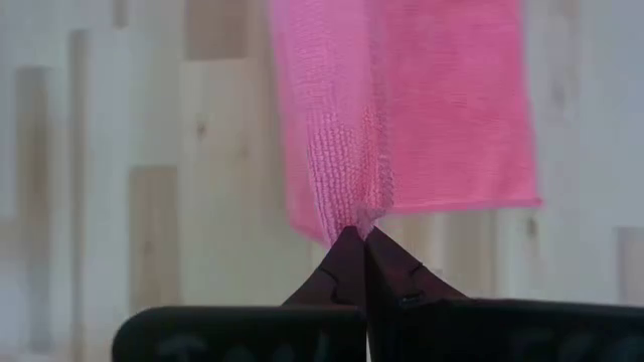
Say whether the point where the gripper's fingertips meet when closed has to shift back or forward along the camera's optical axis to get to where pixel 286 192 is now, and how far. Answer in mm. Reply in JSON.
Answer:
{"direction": "forward", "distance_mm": 116}

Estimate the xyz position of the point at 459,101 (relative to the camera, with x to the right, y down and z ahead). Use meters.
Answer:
(0.090, -0.054, 0.214)

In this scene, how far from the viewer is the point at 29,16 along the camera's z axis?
0.238m

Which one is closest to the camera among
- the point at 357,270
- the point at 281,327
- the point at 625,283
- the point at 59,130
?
the point at 281,327

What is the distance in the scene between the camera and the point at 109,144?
23.4 centimetres

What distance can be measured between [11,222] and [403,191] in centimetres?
28.6

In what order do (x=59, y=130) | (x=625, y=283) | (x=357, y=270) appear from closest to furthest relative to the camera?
(x=357, y=270)
(x=625, y=283)
(x=59, y=130)

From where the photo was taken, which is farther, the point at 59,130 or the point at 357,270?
the point at 59,130

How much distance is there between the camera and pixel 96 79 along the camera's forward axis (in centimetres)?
23.5

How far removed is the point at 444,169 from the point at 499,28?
0.328ft

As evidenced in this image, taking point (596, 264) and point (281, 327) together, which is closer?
point (281, 327)

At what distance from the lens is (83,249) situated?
0.775 ft

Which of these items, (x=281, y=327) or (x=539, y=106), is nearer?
(x=281, y=327)

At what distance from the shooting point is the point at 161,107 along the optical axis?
9.10 inches

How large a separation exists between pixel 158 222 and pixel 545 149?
26.8 centimetres

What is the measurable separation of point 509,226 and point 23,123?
13.88 inches

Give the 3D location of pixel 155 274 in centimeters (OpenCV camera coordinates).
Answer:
(-12.0, 6.5, 23.2)

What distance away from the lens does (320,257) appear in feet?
0.733

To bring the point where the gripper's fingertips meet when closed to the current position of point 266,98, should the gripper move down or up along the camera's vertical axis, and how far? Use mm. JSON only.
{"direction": "up", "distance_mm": 77}

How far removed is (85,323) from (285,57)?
0.787 feet

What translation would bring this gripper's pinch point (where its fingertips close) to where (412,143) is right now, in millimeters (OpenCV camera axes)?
(48, -45, 106)

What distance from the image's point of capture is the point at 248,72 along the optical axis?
0.743ft

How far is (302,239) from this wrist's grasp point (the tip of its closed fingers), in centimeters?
11.9

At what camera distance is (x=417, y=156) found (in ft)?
0.706

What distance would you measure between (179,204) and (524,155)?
0.237 metres

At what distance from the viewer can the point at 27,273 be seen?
239mm

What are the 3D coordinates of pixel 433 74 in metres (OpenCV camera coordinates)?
(0.073, -0.072, 0.215)
